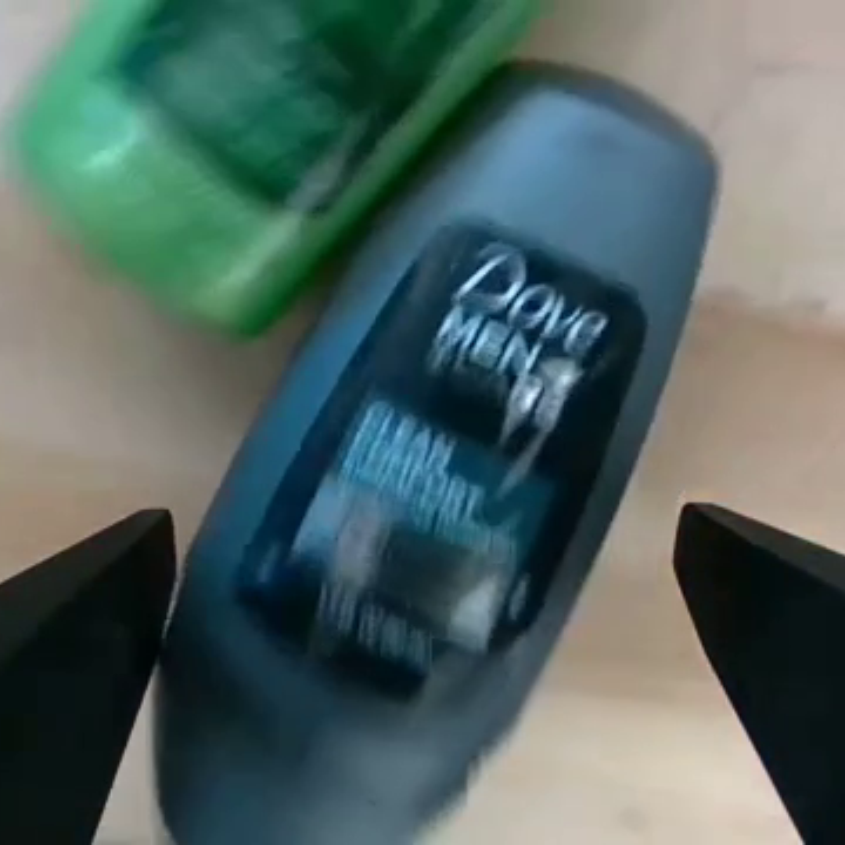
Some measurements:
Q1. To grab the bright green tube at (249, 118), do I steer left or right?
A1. left

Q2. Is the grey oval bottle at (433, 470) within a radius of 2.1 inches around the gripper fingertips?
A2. yes

